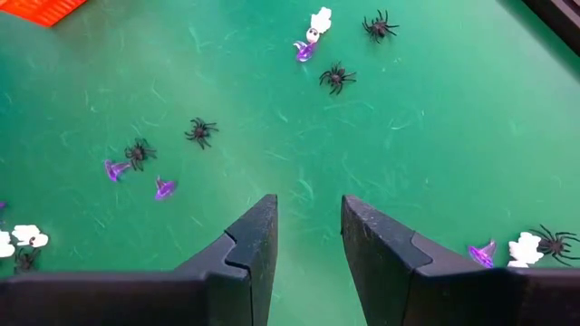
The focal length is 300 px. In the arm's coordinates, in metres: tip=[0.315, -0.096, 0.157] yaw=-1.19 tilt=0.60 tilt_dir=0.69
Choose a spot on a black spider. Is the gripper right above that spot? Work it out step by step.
Black spider: at (553, 244)
Going straight down, the gripper lands at: (335, 218)
Offset right in the picture ≈ 0.170 m
Offset up in the picture ≈ -0.020 m
Picture right, in the arm's axes = (cos(yaw), sin(yaw)) = (cos(-1.19), sin(-1.19)) = (0.372, -0.928)
Picture up, in the arm's axes = (-sin(yaw), cos(yaw)) = (0.928, 0.372)
Move = offset right × picture right + offset up × picture up = 0.170 × (0.372, -0.928) + (-0.020) × (0.928, 0.372) = (0.045, -0.165) m
Target = tip + move = (0.315, -0.096) + (0.045, -0.165) = (0.360, -0.261) m
Distance to move = √(0.045² + (-0.165)²) = 0.171 m
Lined up (within 0.02 m)? 0.171 ≥ 0.02, so no
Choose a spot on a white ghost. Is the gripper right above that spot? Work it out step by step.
White ghost: at (524, 253)
Going straight down, the gripper lands at: (335, 218)
Offset right in the picture ≈ 0.147 m
Offset up in the picture ≈ -0.026 m
Picture right, in the arm's axes = (cos(yaw), sin(yaw)) = (cos(-1.19), sin(-1.19)) = (0.372, -0.928)
Picture up, in the arm's axes = (-sin(yaw), cos(yaw)) = (0.928, 0.372)
Move = offset right × picture right + offset up × picture up = 0.147 × (0.372, -0.928) + (-0.026) × (0.928, 0.372) = (0.031, -0.146) m
Target = tip + move = (0.315, -0.096) + (0.031, -0.146) = (0.346, -0.242) m
Distance to move = √(0.031² + (-0.146)²) = 0.149 m
Lined up (within 0.02 m)? 0.149 ≥ 0.02, so no
